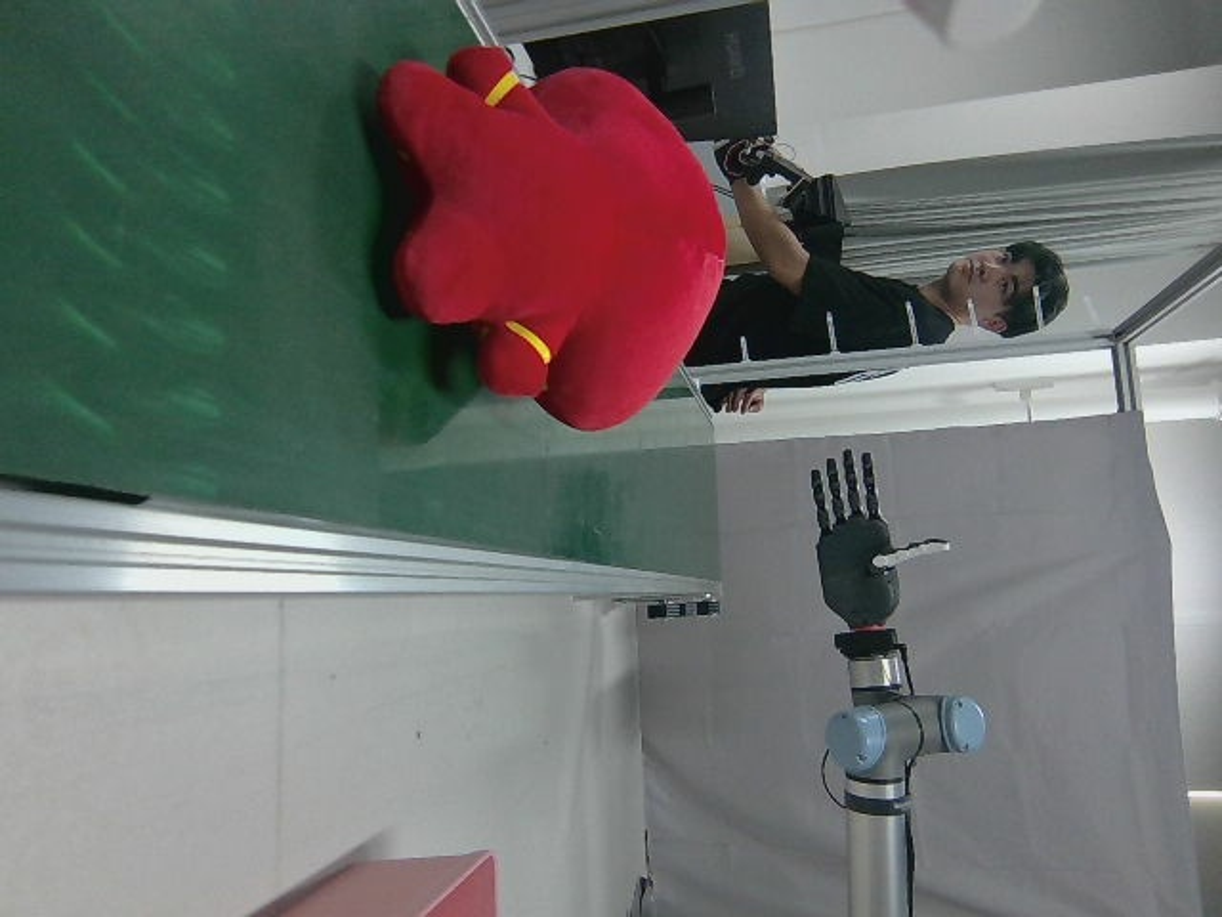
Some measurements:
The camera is 13.6 centimetres above the table.
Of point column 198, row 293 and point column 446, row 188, point column 198, row 293 is lower.
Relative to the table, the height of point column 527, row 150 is 4.9 centimetres.
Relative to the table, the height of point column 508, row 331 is 2.9 centimetres.
